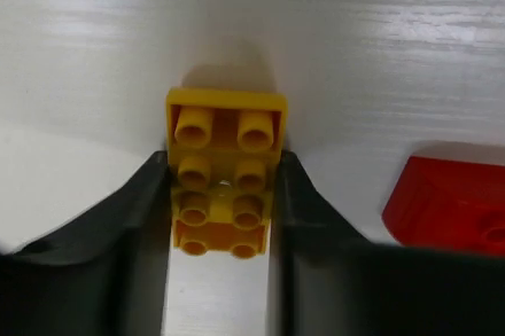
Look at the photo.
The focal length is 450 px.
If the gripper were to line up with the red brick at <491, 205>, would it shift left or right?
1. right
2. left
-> 1.
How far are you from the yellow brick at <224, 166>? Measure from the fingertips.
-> 1.8 centimeters
